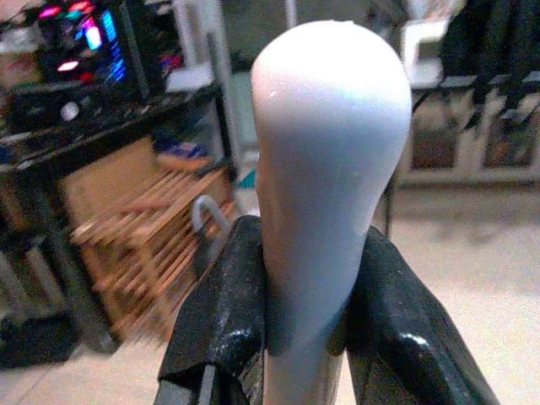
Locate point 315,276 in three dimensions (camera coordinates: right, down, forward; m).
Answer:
(0.008, 0.014, 0.064)

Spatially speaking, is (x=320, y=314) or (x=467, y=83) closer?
(x=320, y=314)

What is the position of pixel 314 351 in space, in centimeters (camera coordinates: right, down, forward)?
(0.9, 3.2, 7.4)

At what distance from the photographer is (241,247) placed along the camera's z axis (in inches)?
2.77

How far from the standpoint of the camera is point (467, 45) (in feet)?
3.150

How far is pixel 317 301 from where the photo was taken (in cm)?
6.8

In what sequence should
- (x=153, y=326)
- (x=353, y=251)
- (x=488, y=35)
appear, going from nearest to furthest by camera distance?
(x=353, y=251) < (x=488, y=35) < (x=153, y=326)

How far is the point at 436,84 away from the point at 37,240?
1.242 metres

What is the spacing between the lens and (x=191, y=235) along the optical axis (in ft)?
3.913

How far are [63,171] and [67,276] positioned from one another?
0.295 m

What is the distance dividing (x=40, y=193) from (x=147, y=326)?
54.4 centimetres

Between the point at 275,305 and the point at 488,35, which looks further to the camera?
the point at 488,35

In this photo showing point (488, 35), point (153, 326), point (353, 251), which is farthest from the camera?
point (153, 326)

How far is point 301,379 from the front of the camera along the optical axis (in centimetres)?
7.9

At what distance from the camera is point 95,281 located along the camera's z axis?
1.021 metres

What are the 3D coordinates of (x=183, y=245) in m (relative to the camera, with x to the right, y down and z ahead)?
(-0.297, 0.153, 1.163)

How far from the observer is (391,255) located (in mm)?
74

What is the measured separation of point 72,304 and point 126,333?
0.192 metres

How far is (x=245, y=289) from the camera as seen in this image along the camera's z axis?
0.208ft

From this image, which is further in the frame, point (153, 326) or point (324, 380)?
point (153, 326)

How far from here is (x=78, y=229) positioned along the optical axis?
0.966 meters

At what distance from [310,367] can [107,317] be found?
117.4cm

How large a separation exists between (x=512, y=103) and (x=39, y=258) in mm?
1405
